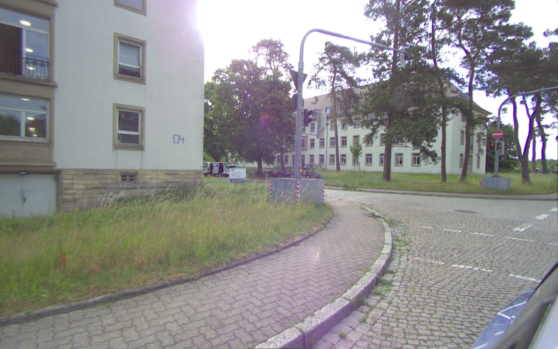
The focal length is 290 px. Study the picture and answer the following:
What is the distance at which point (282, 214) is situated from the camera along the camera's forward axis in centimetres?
718

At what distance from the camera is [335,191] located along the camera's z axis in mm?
17922

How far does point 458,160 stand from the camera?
44.2 m

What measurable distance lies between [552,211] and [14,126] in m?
35.2

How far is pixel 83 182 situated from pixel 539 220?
18.1m

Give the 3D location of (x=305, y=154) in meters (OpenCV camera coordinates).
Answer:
(7.10, -3.68, 66.94)

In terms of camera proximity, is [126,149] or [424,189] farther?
[424,189]

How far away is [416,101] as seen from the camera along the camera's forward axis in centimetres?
2300

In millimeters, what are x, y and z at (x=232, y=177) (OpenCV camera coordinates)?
(-2870, 382, 19131)

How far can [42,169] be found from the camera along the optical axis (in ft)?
42.5

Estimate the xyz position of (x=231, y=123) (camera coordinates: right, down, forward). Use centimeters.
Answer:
(-428, -450, 2838)

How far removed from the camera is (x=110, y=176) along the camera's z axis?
48.0 feet

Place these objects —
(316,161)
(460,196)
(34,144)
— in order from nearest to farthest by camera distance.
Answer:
(34,144), (460,196), (316,161)

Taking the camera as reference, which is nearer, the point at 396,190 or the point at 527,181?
the point at 396,190

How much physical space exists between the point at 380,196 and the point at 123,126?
51.5 feet

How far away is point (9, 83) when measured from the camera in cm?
1219

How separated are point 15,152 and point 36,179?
1.41 m

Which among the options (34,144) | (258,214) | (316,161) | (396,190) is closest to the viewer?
(258,214)

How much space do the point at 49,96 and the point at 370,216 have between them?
1452 cm

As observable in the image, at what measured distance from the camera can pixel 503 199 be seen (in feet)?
51.2

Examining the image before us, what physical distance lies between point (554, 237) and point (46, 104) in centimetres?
1843

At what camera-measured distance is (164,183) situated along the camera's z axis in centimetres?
1627

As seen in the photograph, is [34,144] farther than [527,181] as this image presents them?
No
